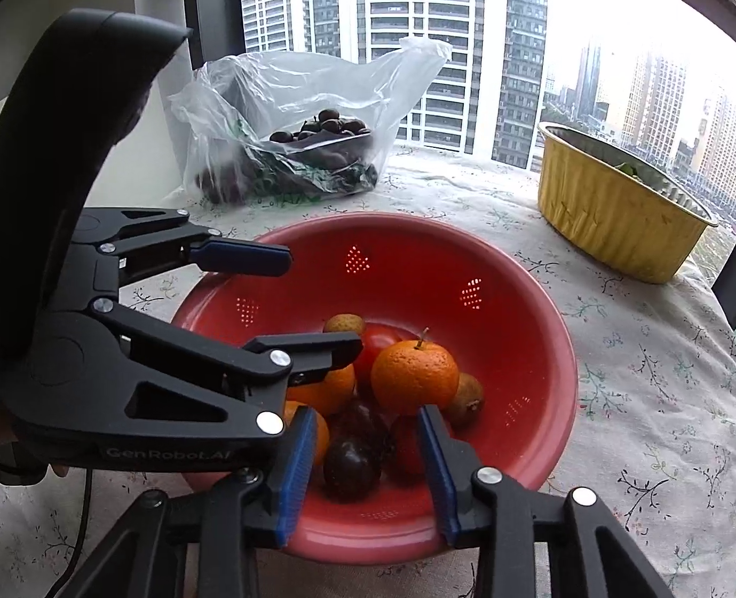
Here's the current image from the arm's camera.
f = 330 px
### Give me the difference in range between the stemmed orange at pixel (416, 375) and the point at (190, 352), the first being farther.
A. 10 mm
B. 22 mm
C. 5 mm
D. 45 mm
D

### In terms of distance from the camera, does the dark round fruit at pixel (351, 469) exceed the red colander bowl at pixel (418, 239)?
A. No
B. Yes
A

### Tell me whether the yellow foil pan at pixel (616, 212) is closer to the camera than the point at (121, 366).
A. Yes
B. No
B

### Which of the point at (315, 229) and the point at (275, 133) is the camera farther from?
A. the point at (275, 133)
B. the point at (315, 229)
A

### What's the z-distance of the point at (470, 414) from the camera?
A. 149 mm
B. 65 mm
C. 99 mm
A

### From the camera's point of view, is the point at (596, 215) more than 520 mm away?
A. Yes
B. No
B

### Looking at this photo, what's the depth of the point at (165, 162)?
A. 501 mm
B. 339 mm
A

